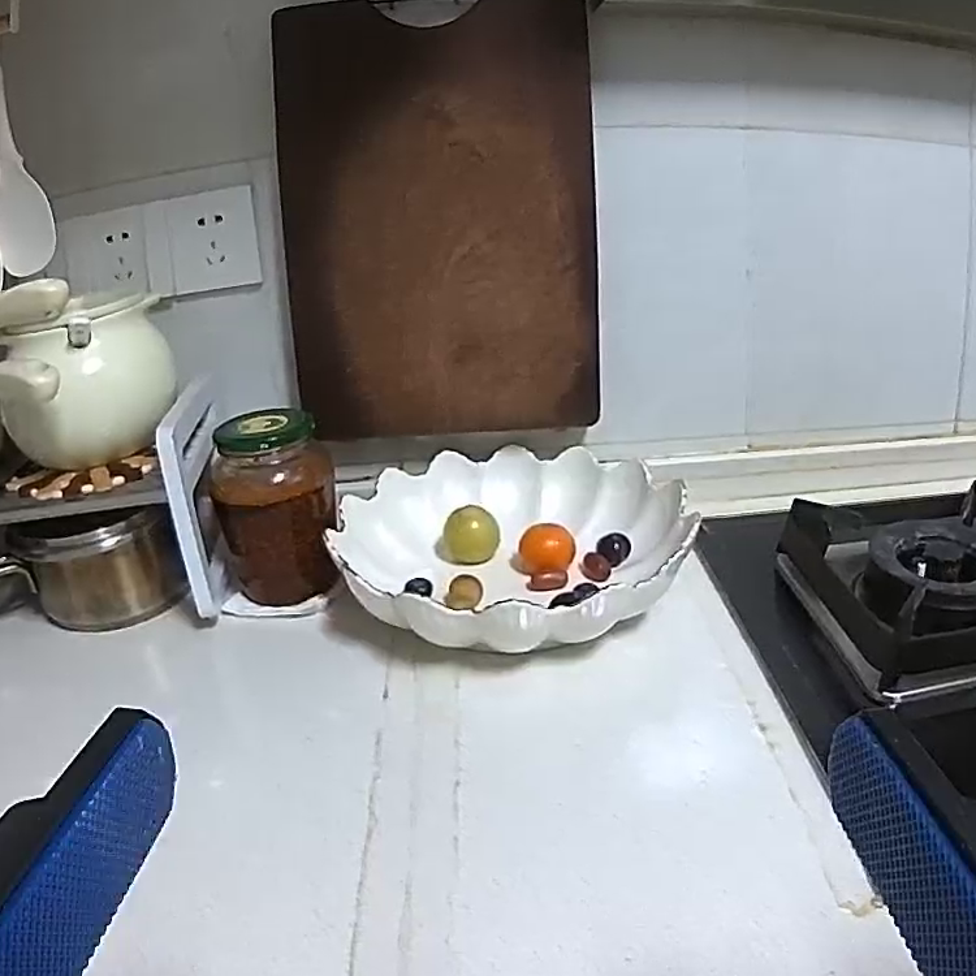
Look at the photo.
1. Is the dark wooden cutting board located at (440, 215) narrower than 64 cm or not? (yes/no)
Yes
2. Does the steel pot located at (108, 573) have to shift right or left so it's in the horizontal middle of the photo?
Right
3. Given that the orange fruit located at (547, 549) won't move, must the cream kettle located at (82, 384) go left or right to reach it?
Right
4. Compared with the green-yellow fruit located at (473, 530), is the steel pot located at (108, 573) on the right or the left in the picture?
Left
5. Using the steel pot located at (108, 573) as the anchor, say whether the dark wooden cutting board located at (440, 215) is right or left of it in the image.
Right
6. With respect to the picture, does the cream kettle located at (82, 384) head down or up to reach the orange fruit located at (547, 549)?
Down
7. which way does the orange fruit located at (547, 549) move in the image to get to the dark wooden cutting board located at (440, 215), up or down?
Up
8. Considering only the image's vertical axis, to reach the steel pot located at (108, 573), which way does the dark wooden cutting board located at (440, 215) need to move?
Down
